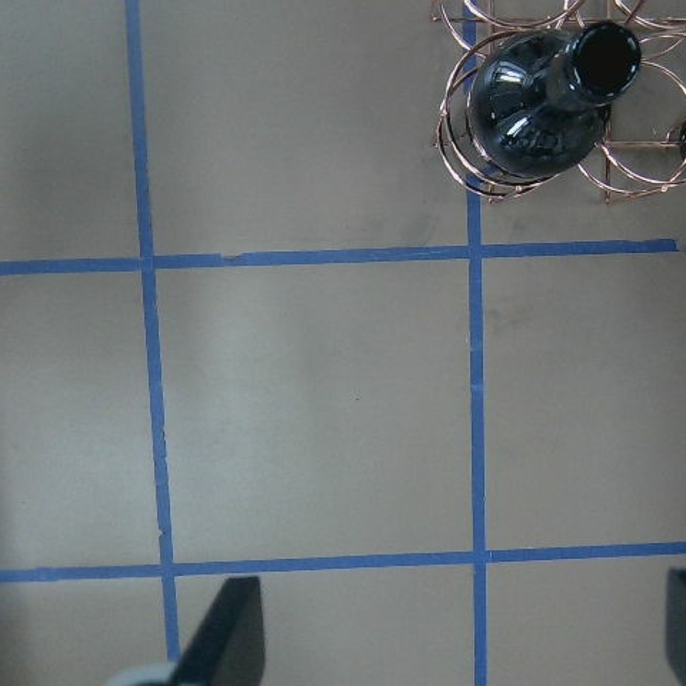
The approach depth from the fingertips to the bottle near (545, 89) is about 15.2 cm.
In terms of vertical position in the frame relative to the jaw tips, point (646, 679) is further down.
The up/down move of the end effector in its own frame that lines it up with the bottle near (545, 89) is 15.4 cm up.
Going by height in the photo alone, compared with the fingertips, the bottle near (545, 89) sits higher.
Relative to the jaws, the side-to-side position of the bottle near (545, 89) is 4.7 cm to the right.
